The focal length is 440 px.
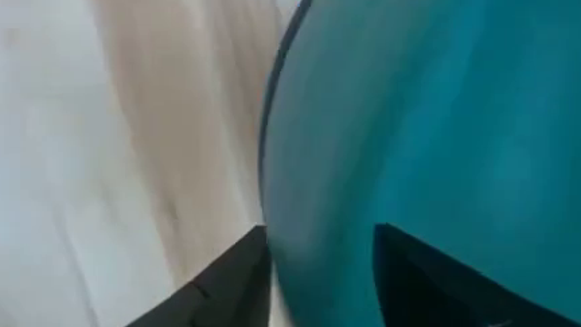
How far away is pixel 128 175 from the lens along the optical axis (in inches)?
7.73

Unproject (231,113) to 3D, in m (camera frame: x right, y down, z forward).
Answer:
(-0.026, -0.022, 0.192)

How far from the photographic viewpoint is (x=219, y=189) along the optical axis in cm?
20.0

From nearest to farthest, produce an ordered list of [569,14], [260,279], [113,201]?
[260,279]
[569,14]
[113,201]

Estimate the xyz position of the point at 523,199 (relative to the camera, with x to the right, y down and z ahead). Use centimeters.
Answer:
(7.9, 1.2, 15.0)

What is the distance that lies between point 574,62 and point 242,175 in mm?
133

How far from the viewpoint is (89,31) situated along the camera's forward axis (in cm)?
18.0

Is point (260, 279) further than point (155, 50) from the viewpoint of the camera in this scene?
No

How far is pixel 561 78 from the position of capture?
144 mm

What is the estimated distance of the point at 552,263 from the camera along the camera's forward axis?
5.96 inches

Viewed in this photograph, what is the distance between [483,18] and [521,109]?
33 millimetres

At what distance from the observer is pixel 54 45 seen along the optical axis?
0.181 m

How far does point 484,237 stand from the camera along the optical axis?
0.491 feet

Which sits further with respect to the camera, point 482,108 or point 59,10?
point 59,10

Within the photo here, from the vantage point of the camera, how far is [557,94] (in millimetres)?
145

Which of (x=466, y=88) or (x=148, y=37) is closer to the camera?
(x=466, y=88)

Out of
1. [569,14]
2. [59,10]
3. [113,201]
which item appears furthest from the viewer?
[113,201]

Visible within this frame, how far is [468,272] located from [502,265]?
8.3 centimetres

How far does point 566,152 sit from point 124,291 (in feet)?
0.645

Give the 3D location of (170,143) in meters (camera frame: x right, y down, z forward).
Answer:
(-0.054, -0.009, 0.194)

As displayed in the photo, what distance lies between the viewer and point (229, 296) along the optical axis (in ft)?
0.221

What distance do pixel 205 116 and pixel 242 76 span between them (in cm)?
2.4

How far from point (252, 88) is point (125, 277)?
0.110 metres
